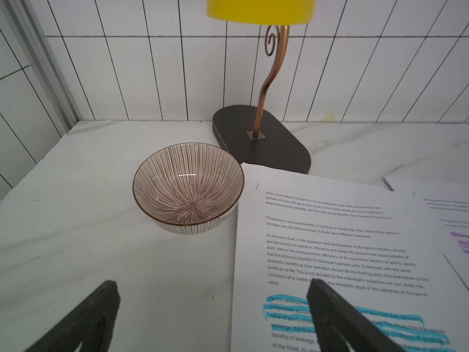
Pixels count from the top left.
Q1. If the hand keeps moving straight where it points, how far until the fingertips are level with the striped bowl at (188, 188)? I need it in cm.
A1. 14.7

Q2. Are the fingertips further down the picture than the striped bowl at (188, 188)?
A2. Yep

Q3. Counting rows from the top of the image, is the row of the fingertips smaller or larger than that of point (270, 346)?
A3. Smaller

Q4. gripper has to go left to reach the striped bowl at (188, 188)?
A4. Yep

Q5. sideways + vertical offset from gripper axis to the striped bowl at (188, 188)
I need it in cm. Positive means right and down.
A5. (-2.3, 3.3)

